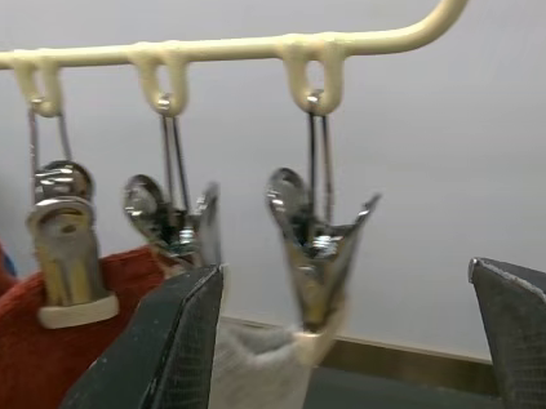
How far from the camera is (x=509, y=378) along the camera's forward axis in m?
0.086

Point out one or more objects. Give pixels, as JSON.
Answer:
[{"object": "end metal clip", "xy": [316, 254]}]

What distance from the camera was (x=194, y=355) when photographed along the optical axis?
0.080 meters

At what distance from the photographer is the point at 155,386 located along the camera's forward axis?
6.6 cm

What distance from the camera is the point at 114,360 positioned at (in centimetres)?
7.1

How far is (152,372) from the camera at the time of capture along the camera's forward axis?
0.220 ft
